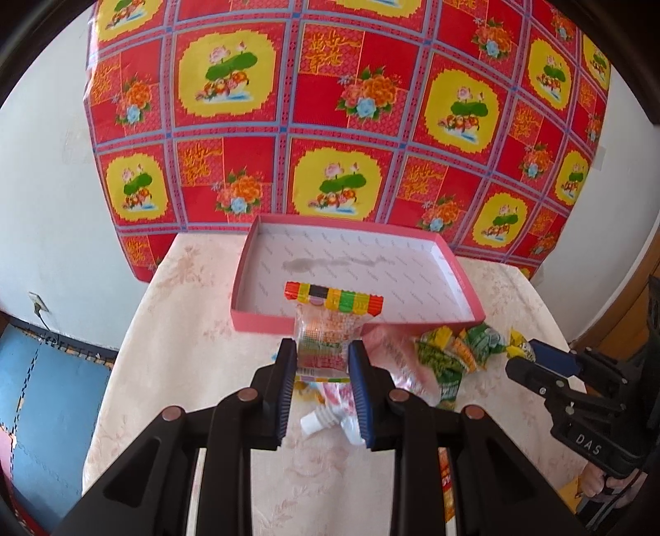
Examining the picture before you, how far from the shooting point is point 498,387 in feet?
0.703

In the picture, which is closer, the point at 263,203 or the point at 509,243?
the point at 263,203

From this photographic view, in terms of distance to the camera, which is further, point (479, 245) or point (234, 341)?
point (479, 245)

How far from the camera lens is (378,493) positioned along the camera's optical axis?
0.141 meters

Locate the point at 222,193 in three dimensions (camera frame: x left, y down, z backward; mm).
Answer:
(130, -117, -305)

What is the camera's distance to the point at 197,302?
252 mm

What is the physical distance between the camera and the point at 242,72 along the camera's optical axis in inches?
7.75

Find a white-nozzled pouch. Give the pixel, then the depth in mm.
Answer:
[318,421], 168 mm

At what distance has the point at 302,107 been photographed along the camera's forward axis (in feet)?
0.773

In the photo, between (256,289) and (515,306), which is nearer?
(256,289)

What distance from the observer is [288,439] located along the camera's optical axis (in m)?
0.170

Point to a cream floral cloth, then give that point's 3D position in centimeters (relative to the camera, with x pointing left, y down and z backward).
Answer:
(186, 351), at (12.6, 6.6, -20.9)

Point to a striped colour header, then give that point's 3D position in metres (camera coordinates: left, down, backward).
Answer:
(333, 297), at (-0.007, 0.009, -0.128)

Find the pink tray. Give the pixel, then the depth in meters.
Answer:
[264, 322], 0.223 meters

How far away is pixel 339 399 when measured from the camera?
16.4cm

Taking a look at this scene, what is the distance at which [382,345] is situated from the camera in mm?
161

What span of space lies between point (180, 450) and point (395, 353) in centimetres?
13.8

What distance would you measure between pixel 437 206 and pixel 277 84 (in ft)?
0.894

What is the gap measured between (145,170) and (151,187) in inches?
1.09

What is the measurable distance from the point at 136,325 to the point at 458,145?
0.444m

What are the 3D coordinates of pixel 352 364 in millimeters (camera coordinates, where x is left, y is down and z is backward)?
(-14, 36, -105)
